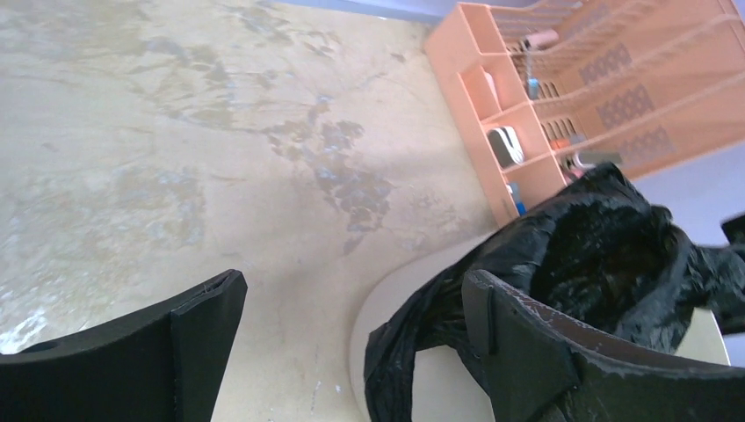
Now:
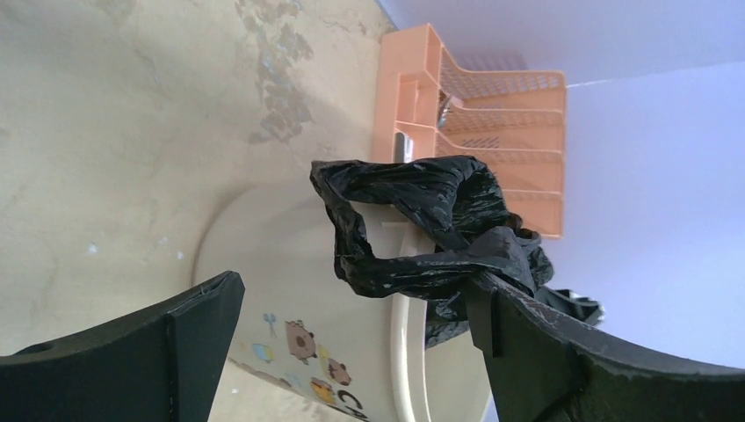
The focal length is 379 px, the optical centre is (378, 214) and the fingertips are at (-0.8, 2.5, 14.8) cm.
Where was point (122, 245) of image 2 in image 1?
[290, 409]
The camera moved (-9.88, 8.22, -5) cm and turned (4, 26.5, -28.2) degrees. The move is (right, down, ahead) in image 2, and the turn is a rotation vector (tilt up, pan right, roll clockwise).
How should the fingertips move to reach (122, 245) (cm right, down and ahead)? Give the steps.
In image 1: (290, 409)
Lens distortion: small
With the camera's turn undone = (290, 409) rotated by (-4, -26.5, 28.2) degrees = (-77, 374)
Parallax in x = -77 − 122 = -199 px
Pixels from centre = -77 − 378 = -455 px
Depth = (focal length × move right − pixels from centre × move ahead) / parallax = (379 × (-9.88) − (-455) × (-5)) / (-199) = (-3744.52 − 2275) / (-199) = -6019.52 / (-199) = 30.2 cm
Right of the camera ≈ -20.6 cm
Down from the camera ≈ 2.5 cm
From the fingertips = (right, down, depth) − fingertips = (-20.6, 2.5, 30.2) − (-0.8, 2.5, 14.8) = (-19.8, 0.0, 15.4) cm
Would closing now pinch that exact spot? no
